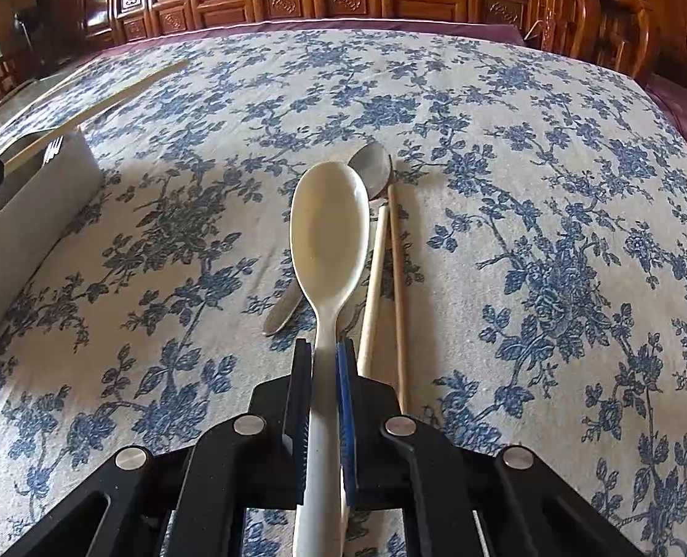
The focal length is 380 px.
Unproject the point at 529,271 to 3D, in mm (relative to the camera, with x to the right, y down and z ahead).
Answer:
(100, -3, 186)

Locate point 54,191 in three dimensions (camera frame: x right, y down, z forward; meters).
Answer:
(-0.211, -0.061, 0.213)

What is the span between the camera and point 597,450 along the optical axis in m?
0.12

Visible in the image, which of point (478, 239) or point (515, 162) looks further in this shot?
point (515, 162)

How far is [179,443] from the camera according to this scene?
13.9cm

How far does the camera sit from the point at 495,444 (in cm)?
13.4

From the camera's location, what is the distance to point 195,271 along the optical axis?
0.20 m

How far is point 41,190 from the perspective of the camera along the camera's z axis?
0.20 metres

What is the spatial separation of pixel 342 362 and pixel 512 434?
0.08 meters

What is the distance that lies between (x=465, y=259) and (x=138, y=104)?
41.2 centimetres

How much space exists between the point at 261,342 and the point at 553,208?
19.5cm

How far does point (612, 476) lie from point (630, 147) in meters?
0.30

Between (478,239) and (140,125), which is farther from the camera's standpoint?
(140,125)

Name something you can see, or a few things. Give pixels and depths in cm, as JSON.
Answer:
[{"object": "white spoon", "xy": [329, 238], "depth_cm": 15.0}]

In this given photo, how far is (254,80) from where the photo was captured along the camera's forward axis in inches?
14.67

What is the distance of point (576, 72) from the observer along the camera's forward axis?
0.39m

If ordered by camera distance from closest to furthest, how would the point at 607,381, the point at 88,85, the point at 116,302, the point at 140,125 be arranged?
the point at 607,381
the point at 116,302
the point at 140,125
the point at 88,85

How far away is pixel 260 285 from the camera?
0.19m
